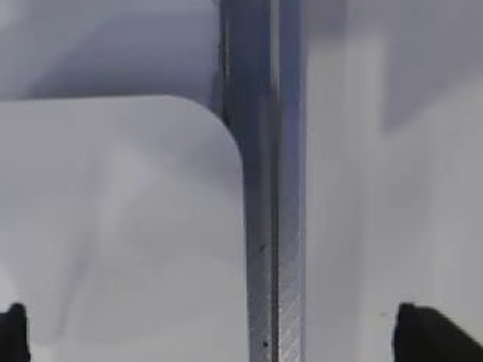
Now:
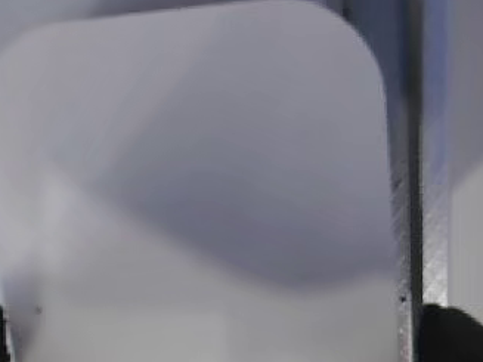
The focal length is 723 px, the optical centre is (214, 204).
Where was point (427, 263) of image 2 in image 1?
[283, 314]
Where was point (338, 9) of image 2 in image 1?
[216, 110]
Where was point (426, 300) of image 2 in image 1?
[281, 346]
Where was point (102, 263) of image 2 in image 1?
[14, 296]
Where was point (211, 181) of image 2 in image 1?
[108, 232]
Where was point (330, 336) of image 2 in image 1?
out of view
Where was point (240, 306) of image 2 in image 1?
[125, 335]
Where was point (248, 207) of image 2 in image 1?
[136, 255]
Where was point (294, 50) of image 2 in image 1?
[176, 137]
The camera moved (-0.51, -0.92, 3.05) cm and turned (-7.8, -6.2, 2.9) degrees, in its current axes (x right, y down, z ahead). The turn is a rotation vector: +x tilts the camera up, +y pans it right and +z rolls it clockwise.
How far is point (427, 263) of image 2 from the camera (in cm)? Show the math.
In image 1: (283, 314)
Lens distortion: small
Corrected for the turn = (283, 314) rotated by (7.8, 6.2, -2.9) degrees = (365, 210)
Shift in x = 365 - 427 = -62 px
Pixels from centre = 365 - 214 = 151 px
Depth = (focal length * move right - pixels from centre * move ahead) / shift = (723 * (-0.51) - 151 * 3.05) / (-62) = (-368.73 - 460.55) / (-62) = -829.28 / (-62) = 13.4 cm
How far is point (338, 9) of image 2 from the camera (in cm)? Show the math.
In image 1: (216, 110)
Lens distortion: small
Corrected for the turn = (216, 110) rotated by (7.8, 6.2, -2.9) degrees = (288, 5)
Shift in x = 288 - 338 = -50 px
Pixels from centre = 288 - 214 = 74 px
Depth = (focal length * move right - pixels from centre * move ahead) / shift = (723 * (-0.51) - 74 * 3.05) / (-50) = (-368.73 - 225.7) / (-50) = -594.43 / (-50) = 11.9 cm
